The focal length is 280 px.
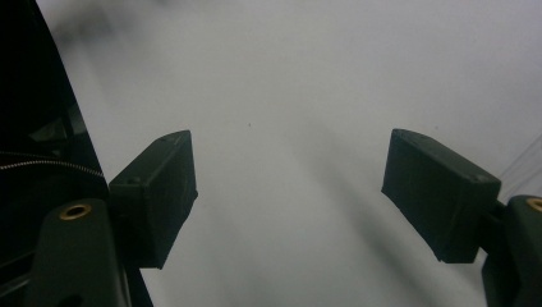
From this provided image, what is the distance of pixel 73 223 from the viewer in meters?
0.064

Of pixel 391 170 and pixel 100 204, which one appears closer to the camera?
pixel 100 204

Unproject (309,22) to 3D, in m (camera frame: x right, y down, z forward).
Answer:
(0.030, -0.099, 0.210)

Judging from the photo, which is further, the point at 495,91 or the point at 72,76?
the point at 72,76

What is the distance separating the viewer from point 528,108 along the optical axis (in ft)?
0.448

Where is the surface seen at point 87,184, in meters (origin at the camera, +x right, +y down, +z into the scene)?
(-0.156, 0.027, 0.235)

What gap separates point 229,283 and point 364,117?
0.401 feet

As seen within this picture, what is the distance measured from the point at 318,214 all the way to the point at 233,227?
0.051 m

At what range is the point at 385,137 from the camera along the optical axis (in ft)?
0.509

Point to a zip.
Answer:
(28,154)

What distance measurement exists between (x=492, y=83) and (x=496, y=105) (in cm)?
1.4

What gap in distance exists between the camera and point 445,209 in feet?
0.246

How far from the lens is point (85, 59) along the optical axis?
300 millimetres

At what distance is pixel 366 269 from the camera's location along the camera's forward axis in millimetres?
133

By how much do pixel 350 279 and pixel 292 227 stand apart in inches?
1.53

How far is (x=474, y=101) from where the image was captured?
146mm

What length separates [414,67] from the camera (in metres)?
0.166

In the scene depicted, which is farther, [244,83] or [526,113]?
[244,83]
